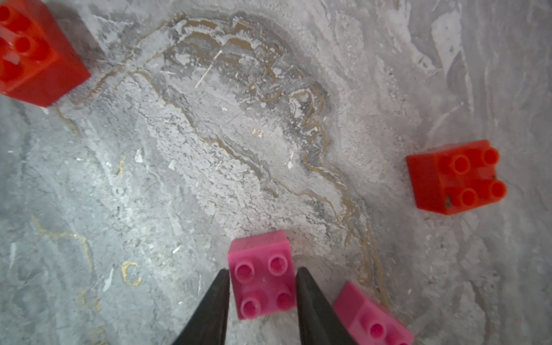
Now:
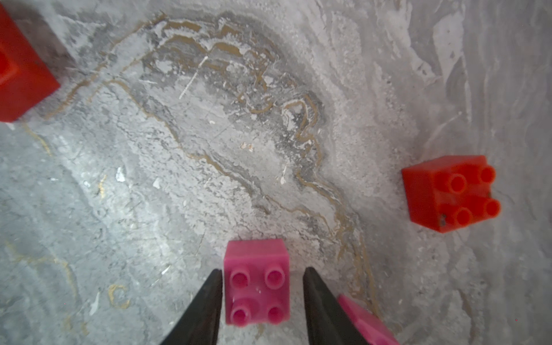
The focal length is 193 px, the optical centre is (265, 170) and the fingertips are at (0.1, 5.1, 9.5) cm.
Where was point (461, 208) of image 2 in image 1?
[466, 189]
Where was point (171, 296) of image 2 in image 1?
[181, 275]
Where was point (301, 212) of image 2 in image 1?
[308, 195]
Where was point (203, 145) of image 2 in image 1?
[215, 130]
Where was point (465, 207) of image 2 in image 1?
[469, 188]
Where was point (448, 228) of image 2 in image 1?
[454, 211]
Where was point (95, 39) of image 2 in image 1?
[123, 35]
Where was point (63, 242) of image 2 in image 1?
[83, 218]
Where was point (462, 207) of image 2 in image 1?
[467, 188]
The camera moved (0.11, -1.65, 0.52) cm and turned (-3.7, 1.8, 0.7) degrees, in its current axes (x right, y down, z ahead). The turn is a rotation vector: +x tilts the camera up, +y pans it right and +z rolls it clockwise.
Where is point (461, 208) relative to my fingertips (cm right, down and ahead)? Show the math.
Match in image 1: (466, 189)
Lens distortion: small
Without the rotation = (466, 189) rotated by (3.7, -1.8, -0.7) degrees = (453, 174)
Parallax in y = 174 − 208 = -34 px
Pixels from centre = 174 − 170 = 4 px
Depth = (focal length × move down − pixels from centre × move ahead) ÷ parallax = (193 × (-1.65) − 4 × 0.52) ÷ (-34) = (-318.45 − 2.08) ÷ (-34) = -320.53 ÷ (-34) = 9.4 cm
Right of the camera = (x − centre x) × depth ÷ focal length = (461 − 265) × 9.4 ÷ 193 = 9.5 cm
Down from the camera = (y − centre y) × depth ÷ focal length = (208 − 170) × 9.4 ÷ 193 = 1.9 cm
From the fingertips = (right, down, depth) − fingertips = (9.5, 1.9, 9.4) − (0.1, 5.1, 9.5) = (9.4, -3.2, -0.1) cm
Is that point where the fingertips would close? no
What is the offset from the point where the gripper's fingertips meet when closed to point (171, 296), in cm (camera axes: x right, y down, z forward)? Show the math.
Match in image 1: (181, 275)
Lens distortion: small
Without the rotation = (181, 275) rotated by (3.7, -1.8, -0.7) degrees = (178, 262)
Parallax in y = 262 − 296 = -34 px
Pixels from centre = 262 − 170 = 92 px
Depth = (focal length × move down − pixels from centre × move ahead) ÷ parallax = (193 × (-1.65) − 92 × 0.52) ÷ (-34) = (-318.45 − 47.84) ÷ (-34) = -366.29 ÷ (-34) = 10.8 cm
Right of the camera ≈ -5.2 cm
Down from the camera ≈ 6.6 cm
From the fingertips = (right, down, depth) − fingertips = (-5.2, 6.6, 10.8) − (0.1, 5.1, 9.5) = (-5.3, 1.5, 1.3) cm
Is that point where the fingertips would close? no
